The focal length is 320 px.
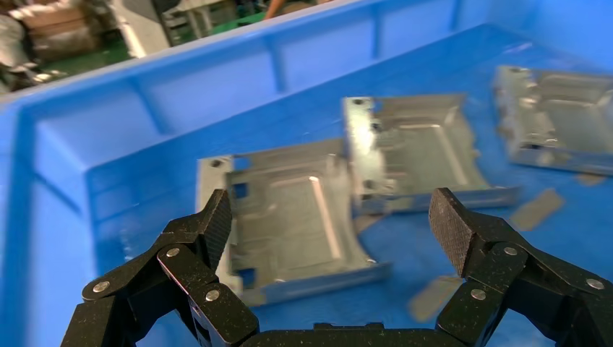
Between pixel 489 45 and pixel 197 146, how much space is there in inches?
13.66

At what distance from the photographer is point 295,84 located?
0.323 metres

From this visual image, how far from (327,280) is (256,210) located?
0.077 metres

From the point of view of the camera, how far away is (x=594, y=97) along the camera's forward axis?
0.911ft

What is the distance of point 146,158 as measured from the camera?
28.2 cm

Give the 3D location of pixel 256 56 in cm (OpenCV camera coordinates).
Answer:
(-4.6, -11.0, 28.4)

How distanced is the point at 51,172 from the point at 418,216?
0.880ft

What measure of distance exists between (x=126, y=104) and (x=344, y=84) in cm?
20.7

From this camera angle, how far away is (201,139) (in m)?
0.295

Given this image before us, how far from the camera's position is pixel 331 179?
249mm

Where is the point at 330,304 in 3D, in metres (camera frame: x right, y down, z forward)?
(0.014, 0.079, 0.195)

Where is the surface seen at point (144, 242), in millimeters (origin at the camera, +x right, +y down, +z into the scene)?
(-119, 48, 230)

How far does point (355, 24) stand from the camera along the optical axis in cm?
31.0

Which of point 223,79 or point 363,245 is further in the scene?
point 223,79

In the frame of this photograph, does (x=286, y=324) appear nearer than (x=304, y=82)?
Yes

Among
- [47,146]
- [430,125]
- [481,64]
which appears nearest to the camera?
[47,146]

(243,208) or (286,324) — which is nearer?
(286,324)

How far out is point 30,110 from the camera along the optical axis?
0.224 metres

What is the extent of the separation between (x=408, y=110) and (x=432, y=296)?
0.161 m

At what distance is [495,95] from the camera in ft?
1.000

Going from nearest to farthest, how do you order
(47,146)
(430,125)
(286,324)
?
1. (286,324)
2. (47,146)
3. (430,125)

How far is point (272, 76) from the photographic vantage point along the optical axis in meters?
0.304

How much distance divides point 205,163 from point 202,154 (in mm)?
51
